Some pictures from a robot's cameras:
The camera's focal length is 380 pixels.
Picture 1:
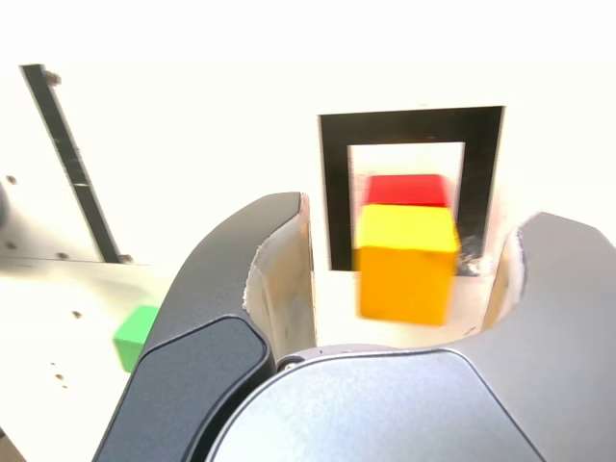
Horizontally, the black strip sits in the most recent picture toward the left.
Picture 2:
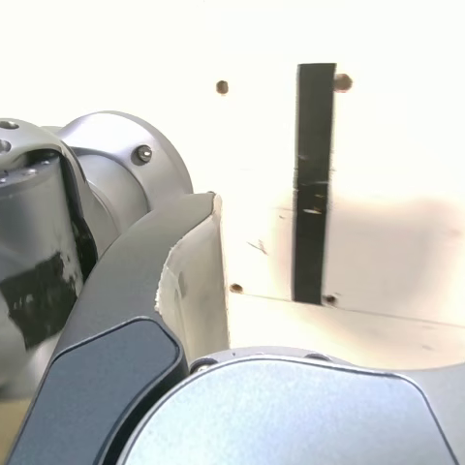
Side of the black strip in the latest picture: right.
